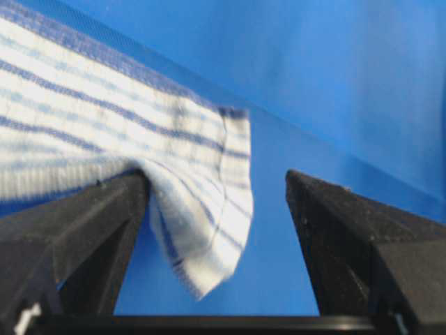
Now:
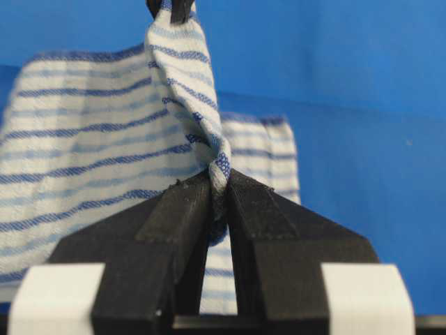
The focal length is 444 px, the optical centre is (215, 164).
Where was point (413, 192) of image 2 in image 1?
hidden
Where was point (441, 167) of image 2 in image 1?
hidden
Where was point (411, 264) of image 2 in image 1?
hidden
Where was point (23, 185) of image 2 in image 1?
out of view
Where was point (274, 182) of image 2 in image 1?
[217, 182]
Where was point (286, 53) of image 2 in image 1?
[262, 43]
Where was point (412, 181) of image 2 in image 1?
hidden
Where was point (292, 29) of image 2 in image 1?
[274, 20]
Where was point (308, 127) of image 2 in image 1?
[265, 131]
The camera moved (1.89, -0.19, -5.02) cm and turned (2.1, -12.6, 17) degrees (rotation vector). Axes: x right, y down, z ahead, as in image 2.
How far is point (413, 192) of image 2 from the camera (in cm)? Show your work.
In image 1: hidden, so can't triangulate
Depth by eye ≈ 30.9 cm
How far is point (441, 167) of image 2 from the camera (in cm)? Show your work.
In image 1: hidden, so can't triangulate
Depth by eye ≈ 32.4 cm
